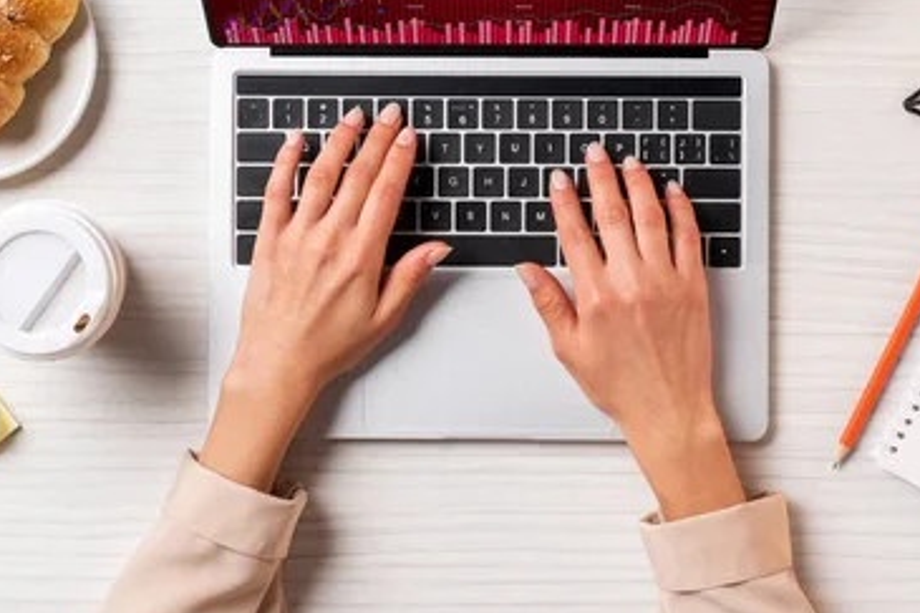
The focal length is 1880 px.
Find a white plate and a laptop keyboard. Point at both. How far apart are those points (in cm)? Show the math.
White plate: at (44, 87), depth ≈ 102.6 cm
Laptop keyboard: at (507, 150), depth ≈ 100.7 cm
Offset in the image plane ≈ 25.5 cm
Depth offset = 102.6 - 100.7 = 1.9 cm
Total distance = √(offset in the image plane² + depth offset²) = √(25.5² + 1.9²) = 25.6 cm
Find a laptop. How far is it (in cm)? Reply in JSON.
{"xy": [492, 61], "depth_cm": 101.5}
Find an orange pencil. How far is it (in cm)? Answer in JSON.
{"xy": [913, 311], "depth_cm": 101.8}
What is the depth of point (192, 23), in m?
1.036
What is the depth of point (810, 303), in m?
1.024
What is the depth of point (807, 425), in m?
1.021
